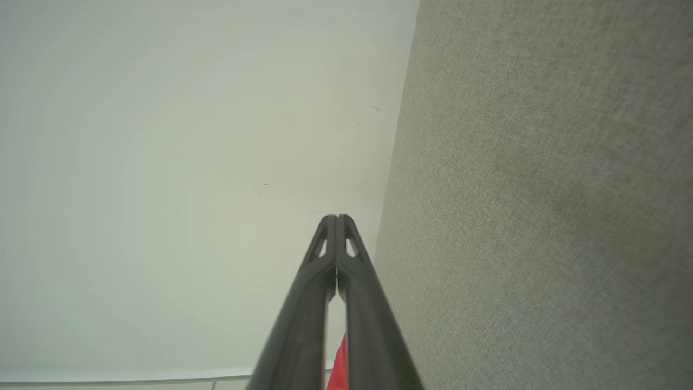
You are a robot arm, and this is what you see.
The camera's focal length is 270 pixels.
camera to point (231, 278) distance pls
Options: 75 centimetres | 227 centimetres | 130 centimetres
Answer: 75 centimetres
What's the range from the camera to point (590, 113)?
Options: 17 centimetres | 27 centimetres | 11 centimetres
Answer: 11 centimetres
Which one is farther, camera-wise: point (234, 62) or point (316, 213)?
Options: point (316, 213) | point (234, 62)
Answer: point (316, 213)
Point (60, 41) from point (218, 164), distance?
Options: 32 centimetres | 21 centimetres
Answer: 32 centimetres
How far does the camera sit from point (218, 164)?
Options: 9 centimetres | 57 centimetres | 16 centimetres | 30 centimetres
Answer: 57 centimetres
